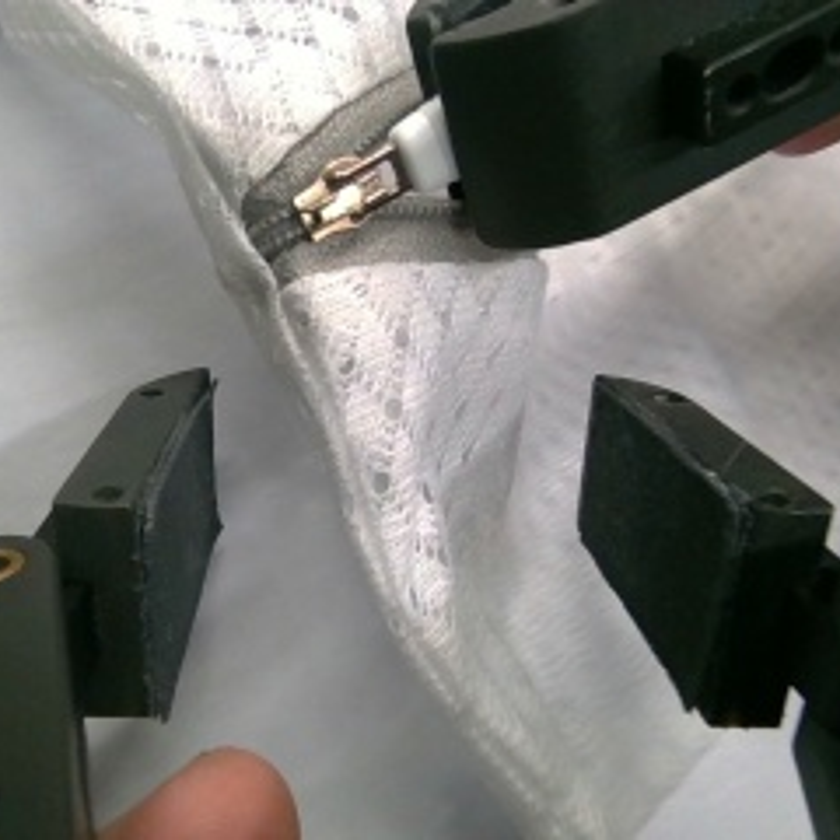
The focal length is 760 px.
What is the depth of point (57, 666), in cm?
5.2
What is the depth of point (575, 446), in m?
0.127
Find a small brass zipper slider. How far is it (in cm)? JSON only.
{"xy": [355, 187], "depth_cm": 8.3}
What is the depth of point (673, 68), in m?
0.065
